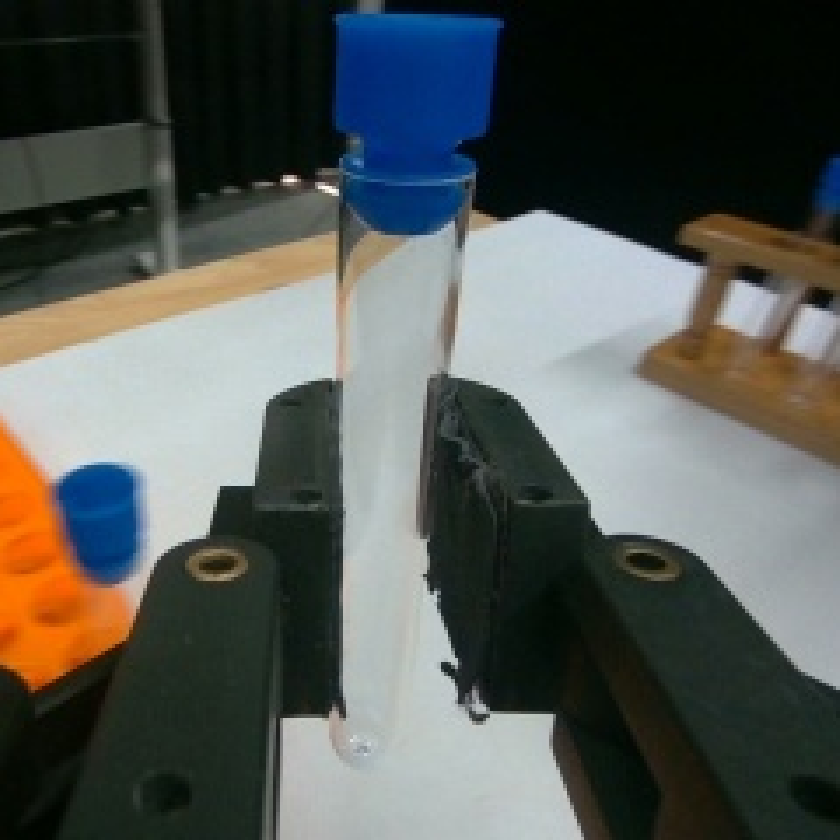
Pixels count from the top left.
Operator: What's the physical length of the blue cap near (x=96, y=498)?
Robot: 0.9 inches.
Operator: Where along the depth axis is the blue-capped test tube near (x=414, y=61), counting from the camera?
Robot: 2.4 inches.
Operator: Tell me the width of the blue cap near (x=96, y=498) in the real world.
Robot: 0.5 inches.
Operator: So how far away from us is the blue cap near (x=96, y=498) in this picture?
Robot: 5.5 inches.
